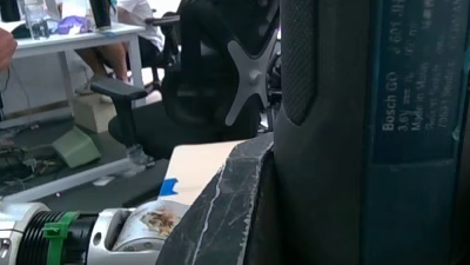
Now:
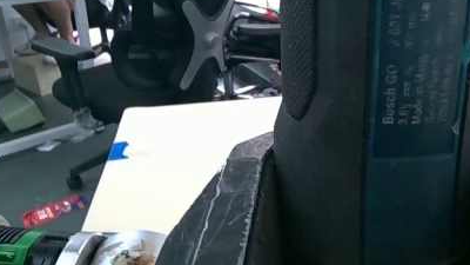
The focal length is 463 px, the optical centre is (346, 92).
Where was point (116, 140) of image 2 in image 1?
[167, 177]
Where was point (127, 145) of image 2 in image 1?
[177, 181]
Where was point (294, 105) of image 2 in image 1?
on the gripper
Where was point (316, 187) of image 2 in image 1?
on the gripper
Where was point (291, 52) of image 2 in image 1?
on the gripper
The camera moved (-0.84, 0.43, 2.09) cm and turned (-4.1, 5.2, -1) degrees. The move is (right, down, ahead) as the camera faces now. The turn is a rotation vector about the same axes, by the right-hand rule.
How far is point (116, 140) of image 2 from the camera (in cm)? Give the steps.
In image 1: (167, 177)
Lens distortion: small
Corrected for the turn = (167, 177) rotated by (4.1, -5.2, 1) degrees = (118, 142)
Shift in x = 118 - 116 = 2 px, too small to triangulate
Estimated depth ≈ 54.7 cm
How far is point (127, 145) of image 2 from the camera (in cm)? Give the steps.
In image 1: (177, 181)
Lens distortion: small
Corrected for the turn = (177, 181) rotated by (4.1, -5.2, 1) degrees = (129, 146)
Shift in x = 129 - 127 = 2 px, too small to triangulate
Estimated depth ≈ 53.0 cm
